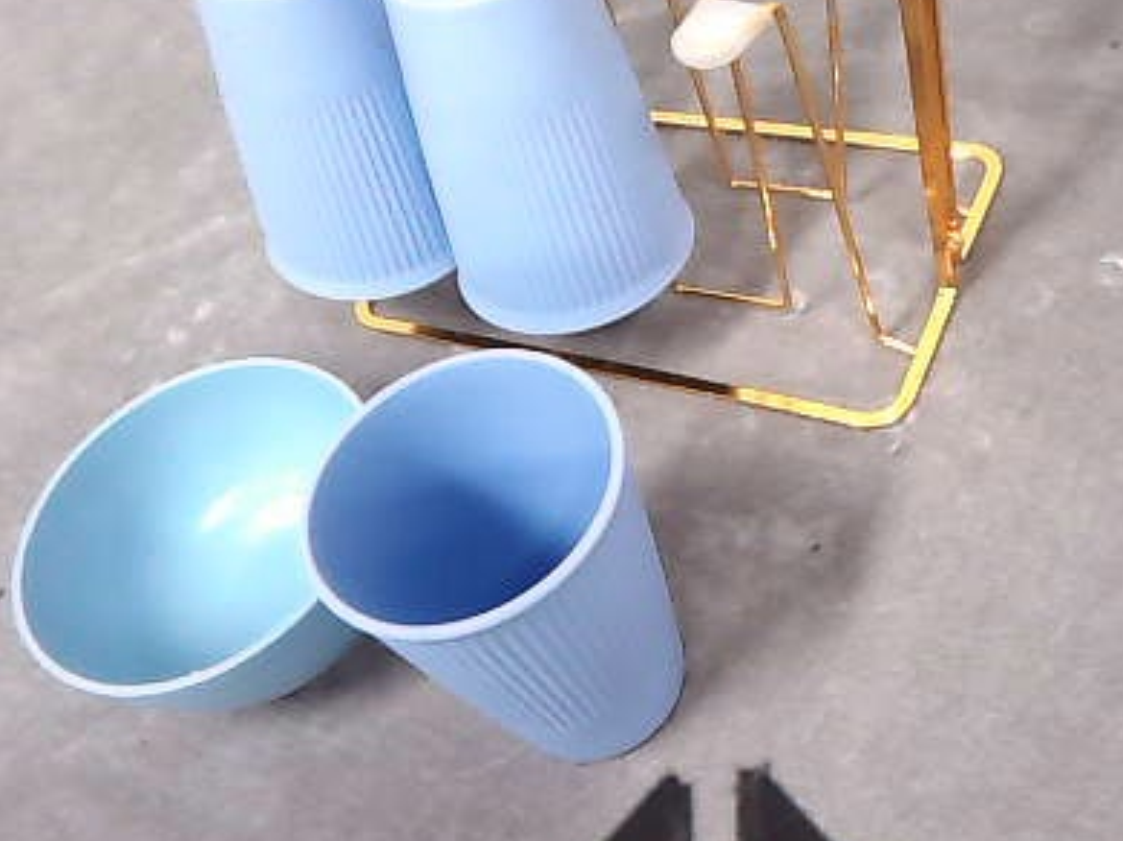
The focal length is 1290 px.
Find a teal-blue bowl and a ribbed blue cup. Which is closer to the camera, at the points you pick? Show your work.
Teal-blue bowl: pixel (185, 528), depth ≈ 44.5 cm
Ribbed blue cup: pixel (502, 551), depth ≈ 37.3 cm
Depths: 37.3 < 44.5
Closer: ribbed blue cup
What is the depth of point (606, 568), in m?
0.304
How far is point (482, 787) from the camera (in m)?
0.385
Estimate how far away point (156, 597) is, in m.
0.434
